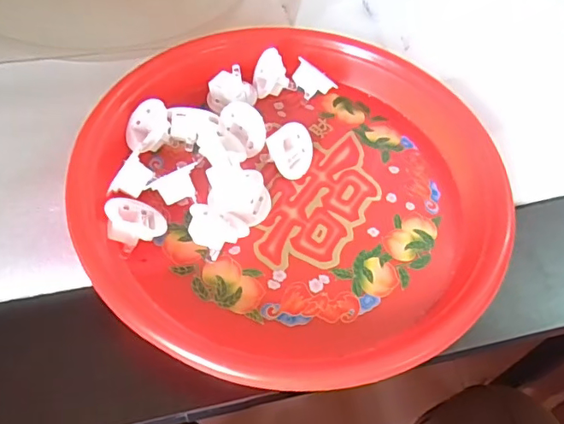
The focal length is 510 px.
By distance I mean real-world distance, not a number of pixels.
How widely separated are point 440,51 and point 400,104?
0.247ft

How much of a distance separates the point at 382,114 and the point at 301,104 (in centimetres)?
5.6

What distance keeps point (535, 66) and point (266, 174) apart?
229 mm

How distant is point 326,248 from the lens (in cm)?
28.6

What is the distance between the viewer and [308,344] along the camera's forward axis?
0.254 metres

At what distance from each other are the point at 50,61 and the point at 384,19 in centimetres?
25.5

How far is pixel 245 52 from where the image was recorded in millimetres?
347

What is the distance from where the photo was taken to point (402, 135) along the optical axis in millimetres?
340

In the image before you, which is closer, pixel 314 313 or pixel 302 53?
pixel 314 313

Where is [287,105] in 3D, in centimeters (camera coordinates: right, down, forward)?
(0.4, -7.2, 34.9)

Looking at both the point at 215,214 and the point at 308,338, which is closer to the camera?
the point at 308,338

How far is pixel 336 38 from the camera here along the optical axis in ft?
1.151

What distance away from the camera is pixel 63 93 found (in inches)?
13.56

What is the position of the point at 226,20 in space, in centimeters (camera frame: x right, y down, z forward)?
(-4.2, -14.4, 38.8)

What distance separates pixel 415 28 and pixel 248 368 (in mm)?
296

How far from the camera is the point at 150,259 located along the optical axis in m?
0.275

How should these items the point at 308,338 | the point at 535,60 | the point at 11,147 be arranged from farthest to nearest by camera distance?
the point at 535,60 > the point at 11,147 > the point at 308,338

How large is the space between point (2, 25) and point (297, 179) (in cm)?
25.0

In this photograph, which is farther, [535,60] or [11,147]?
[535,60]

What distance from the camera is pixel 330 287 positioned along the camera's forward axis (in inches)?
10.75

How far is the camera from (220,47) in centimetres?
34.0

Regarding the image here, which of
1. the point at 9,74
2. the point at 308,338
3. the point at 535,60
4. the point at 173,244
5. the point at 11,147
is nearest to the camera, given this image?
the point at 308,338

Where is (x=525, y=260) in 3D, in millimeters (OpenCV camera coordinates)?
(144, 28, 303)
